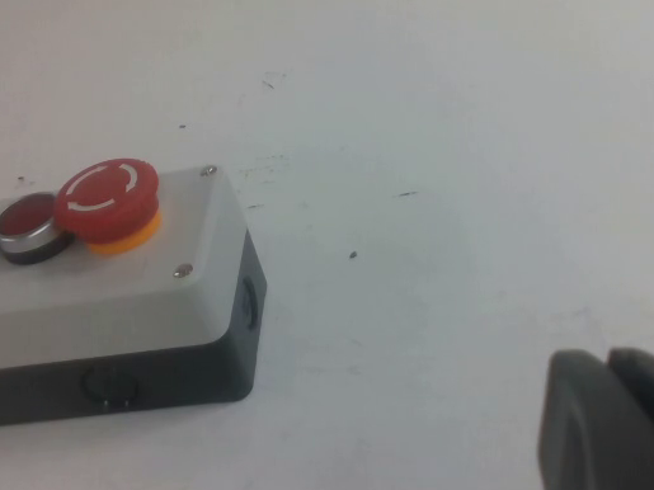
The distance from the camera to point column 475, row 234 is 34 centimetres.
For point column 551, row 130 versus point column 305, row 387, the deeper object is point column 551, row 130.
From where the picture was taken, point column 542, row 132 is about 38 centimetres away.
In this image, the depth of point column 315, row 317 is roughly 32 centimetres.
Measured from the camera, point column 197, row 232 is 27 centimetres away.
From where the picture was taken, point column 583, row 232 is about 33 centimetres away.
